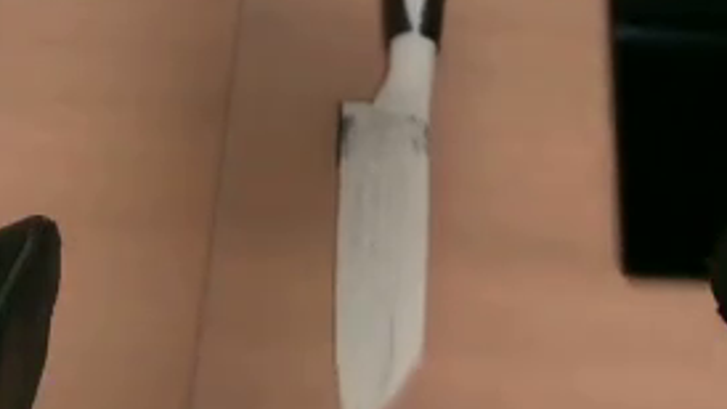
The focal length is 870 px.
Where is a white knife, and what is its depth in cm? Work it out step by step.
Location: (388, 123)
Endpoints: (339, 172), (429, 178)
Size in the image = sqrt((429 - 339)^2 + (178 - 172)^2) = 90 px
Actual size: about 4.4 cm
Depth = focal length * actual size / size in the image = 870 * 4.4 / 90 = 42.5 cm
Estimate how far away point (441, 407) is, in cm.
39.8
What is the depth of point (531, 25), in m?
0.472
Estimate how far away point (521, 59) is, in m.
0.463
